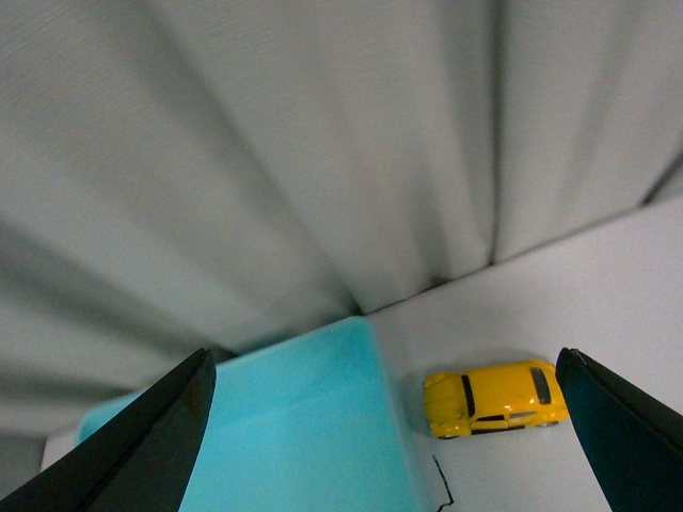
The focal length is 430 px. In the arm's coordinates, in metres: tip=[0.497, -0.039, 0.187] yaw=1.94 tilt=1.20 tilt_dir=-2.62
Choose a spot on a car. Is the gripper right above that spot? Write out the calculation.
Car: pixel (513, 395)
Where the gripper would land: (477, 503)
Offset right in the picture ≈ 0.039 m
Offset up in the picture ≈ 0.059 m
Picture right, in the arm's axes = (cos(yaw), sin(yaw)) = (cos(1.94), sin(1.94)) = (-0.361, 0.933)
Picture up, in the arm's axes = (-sin(yaw), cos(yaw)) = (-0.933, -0.361)
Move = offset right × picture right + offset up × picture up = 0.039 × (-0.361, 0.933) + 0.059 × (-0.933, -0.361) = (-0.069, 0.015) m
Goal = tip + move = (0.497, -0.039) + (-0.069, 0.015) = (0.428, -0.024) m
Length of the move = √((-0.069)² + 0.015²) = 0.071 m
Lined up (within 0.02 m)? 0.071 ≥ 0.02, so no
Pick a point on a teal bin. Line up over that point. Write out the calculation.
Teal bin: pixel (310, 432)
Where the gripper would land: (477, 503)
Offset right in the picture ≈ -0.129 m
Offset up in the picture ≈ 0.057 m
Picture right, in the arm's axes = (cos(yaw), sin(yaw)) = (cos(1.94), sin(1.94)) = (-0.361, 0.933)
Picture up, in the arm's axes = (-sin(yaw), cos(yaw)) = (-0.933, -0.361)
Move = offset right × picture right + offset up × picture up = -0.129 × (-0.361, 0.933) + 0.057 × (-0.933, -0.361) = (-0.007, -0.141) m
Goal = tip + move = (0.497, -0.039) + (-0.007, -0.141) = (0.490, -0.180) m
Length of the move = √((-0.007)² + (-0.141)²) = 0.141 m
Already lined up (within 0.02 m)? 0.141 ≥ 0.02, so no
